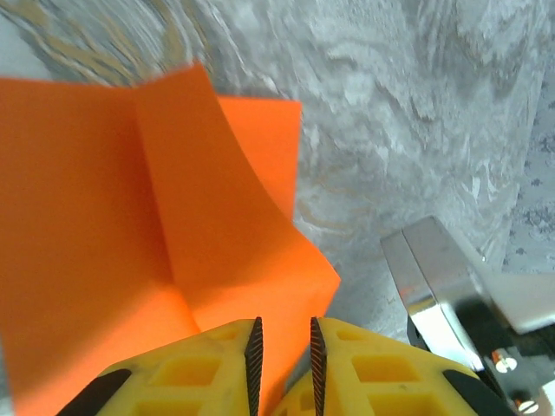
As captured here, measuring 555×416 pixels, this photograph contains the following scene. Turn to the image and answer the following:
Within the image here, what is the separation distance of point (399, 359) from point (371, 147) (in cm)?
12.6

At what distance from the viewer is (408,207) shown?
0.735 feet

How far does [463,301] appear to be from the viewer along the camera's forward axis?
0.303ft

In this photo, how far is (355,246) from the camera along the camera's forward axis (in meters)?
0.18

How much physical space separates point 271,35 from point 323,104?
0.120ft

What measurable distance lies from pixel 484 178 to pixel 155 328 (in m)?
0.35

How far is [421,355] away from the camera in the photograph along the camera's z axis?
67 millimetres

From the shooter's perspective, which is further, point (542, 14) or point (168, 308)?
point (542, 14)

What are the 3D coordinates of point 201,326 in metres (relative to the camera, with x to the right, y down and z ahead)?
(-0.027, 0.040, 0.116)

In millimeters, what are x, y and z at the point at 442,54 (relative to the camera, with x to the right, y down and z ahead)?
(101, -97, 212)

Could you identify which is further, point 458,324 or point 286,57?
point 286,57

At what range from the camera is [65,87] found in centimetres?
7.5

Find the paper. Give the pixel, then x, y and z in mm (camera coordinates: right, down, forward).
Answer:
(130, 200), at (-40, -2, 91)

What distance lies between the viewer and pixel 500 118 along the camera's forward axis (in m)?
0.34

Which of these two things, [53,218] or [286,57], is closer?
[53,218]

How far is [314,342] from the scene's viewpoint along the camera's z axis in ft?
0.27

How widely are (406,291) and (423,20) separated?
15.7 cm

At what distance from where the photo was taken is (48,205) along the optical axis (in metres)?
0.08
